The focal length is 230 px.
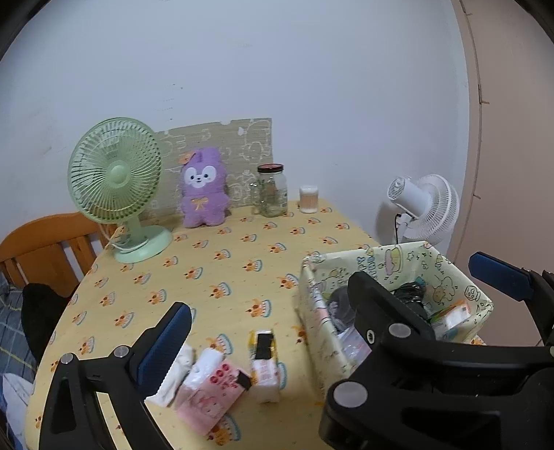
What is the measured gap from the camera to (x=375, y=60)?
2.029ft

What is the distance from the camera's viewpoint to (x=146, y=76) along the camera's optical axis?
19.09 inches

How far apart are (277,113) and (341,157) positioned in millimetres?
271

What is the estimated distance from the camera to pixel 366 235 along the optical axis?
1.694ft

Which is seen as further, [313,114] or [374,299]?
[313,114]

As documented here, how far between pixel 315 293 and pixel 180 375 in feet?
0.598

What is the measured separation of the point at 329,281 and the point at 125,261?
1.540 feet

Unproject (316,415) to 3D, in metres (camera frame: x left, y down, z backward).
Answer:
(-0.040, 0.195, -0.167)

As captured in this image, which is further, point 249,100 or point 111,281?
point 249,100

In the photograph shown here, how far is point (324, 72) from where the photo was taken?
0.614 m

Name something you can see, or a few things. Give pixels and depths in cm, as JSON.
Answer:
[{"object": "pink tissue pack", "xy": [210, 390], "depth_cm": 18.4}, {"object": "swab pot", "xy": [309, 198], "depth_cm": 64.6}, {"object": "yellow-and-white pack", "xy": [265, 365], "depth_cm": 18.5}, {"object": "white packet", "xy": [176, 371], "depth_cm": 19.7}, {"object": "purple plush", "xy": [204, 189], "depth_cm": 58.0}, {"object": "green desk fan", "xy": [115, 181], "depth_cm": 34.3}]

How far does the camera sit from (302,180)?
753 mm

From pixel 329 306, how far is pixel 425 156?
0.939 m

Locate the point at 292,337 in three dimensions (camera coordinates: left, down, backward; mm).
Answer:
(-20, 148, -272)

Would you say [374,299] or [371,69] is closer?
[374,299]

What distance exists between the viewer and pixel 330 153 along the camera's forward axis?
0.738m

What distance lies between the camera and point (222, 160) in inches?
26.15

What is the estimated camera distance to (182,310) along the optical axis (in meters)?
0.097
